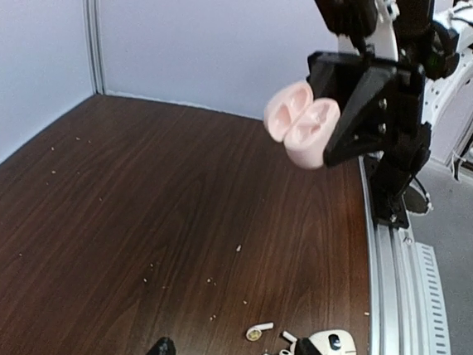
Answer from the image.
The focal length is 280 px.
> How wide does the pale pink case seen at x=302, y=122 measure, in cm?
4.3
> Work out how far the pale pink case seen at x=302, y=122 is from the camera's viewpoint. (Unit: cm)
16.4
